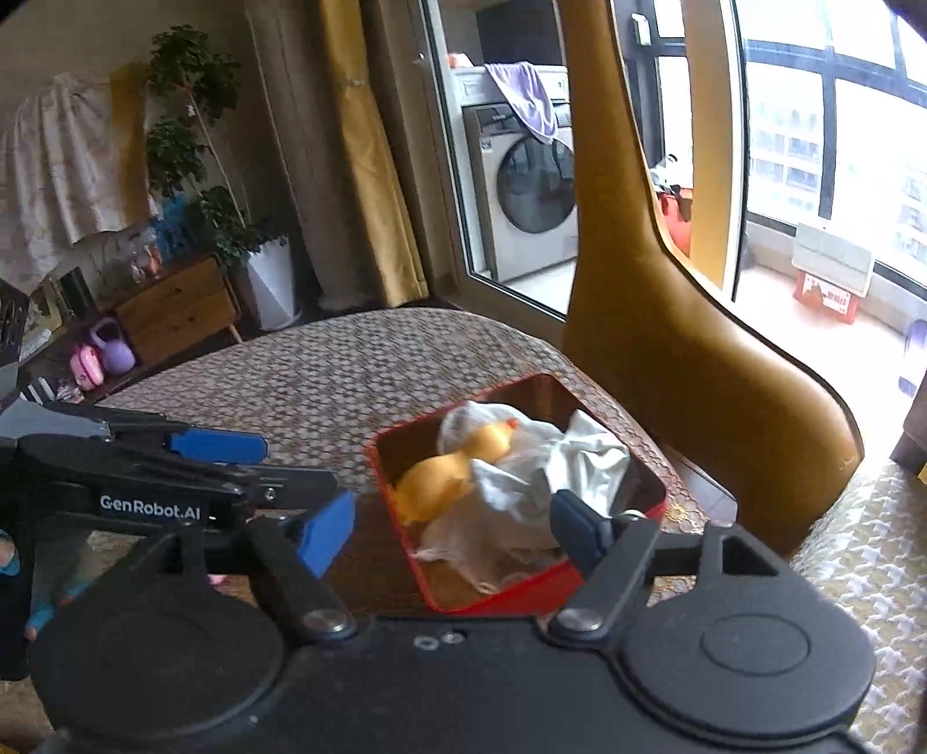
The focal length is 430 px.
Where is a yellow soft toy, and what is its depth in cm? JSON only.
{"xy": [435, 482], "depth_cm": 31.4}
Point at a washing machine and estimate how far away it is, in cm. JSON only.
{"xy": [522, 179], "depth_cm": 171.9}
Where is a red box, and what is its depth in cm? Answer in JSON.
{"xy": [539, 396], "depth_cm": 40.5}
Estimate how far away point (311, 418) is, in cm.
51.2
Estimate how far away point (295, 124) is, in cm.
139.4
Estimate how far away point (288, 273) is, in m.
1.821
